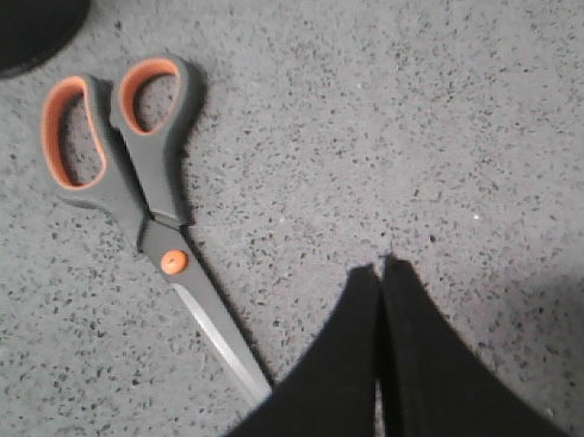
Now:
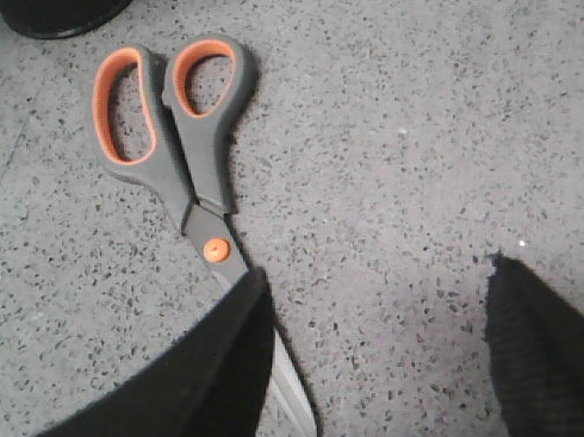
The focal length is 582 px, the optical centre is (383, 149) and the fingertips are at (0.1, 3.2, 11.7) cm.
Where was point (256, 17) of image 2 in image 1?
[199, 33]
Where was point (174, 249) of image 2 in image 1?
[133, 267]
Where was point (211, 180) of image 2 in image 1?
[164, 194]
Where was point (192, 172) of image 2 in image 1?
[144, 188]
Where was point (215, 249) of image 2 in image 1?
[172, 261]
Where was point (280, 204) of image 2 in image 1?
[236, 209]
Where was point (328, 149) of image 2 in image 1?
[279, 150]
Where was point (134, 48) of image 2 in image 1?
[78, 77]
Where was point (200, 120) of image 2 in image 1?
[149, 138]
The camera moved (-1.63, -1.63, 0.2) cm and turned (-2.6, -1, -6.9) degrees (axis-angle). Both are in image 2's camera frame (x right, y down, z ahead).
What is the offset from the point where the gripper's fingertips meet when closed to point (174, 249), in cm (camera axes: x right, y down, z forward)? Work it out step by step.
In image 1: (133, 267)
Lens distortion: small
Corrected for the turn = (133, 267) rotated by (2.6, 1, 6.9) degrees = (136, 209)
Disparity in y = 209 − 249 = -40 px
Pixels from centre = 209 − 149 = 60 px
Depth = (focal length × move down − pixels from centre × move ahead) / disparity = (582 × (-1.63) − 60 × 0.2) / (-40) = (-948.66 − 12) / (-40) = -960.66 / (-40) = 24.0 cm
Right of the camera = (x − centre x) × depth / focal length = (174 − 383) × 24.0 / 582 = -8.6 cm
Down from the camera = (y − centre y) × depth / focal length = (249 − 149) × 24.0 / 582 = 4.1 cm
Offset = (right, down, depth) − fingertips = (-8.6, 4.1, 24.0) − (0.1, 3.2, 11.7) = (-8.7, 0.9, 12.3) cm
Between the fingers? no
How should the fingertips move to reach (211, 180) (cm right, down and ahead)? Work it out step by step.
In image 1: (164, 194)
Lens distortion: small
Corrected for the turn = (164, 194) rotated by (2.6, 1, 6.9) degrees = (174, 142)
Disparity in y = 142 − 180 = -38 px
Pixels from centre = 142 − 149 = -7 px
Depth = (focal length × move down − pixels from centre × move ahead) / disparity = (582 × (-1.63) − (-7) × 0.2) / (-38) = (-948.66 − (-1.4)) / (-38) = -947.26 / (-38) = 24.9 cm
Right of the camera = (x − centre x) × depth / focal length = (211 − 383) × 24.9 / 582 = -7.4 cm
Down from the camera = (y − centre y) × depth / focal length = (180 − 149) × 24.9 / 582 = 1.3 cm
Offset = (right, down, depth) − fingertips = (-7.4, 1.3, 24.9) − (0.1, 3.2, 11.7) = (-7.5, -1.9, 13.2) cm
Between the fingers? no
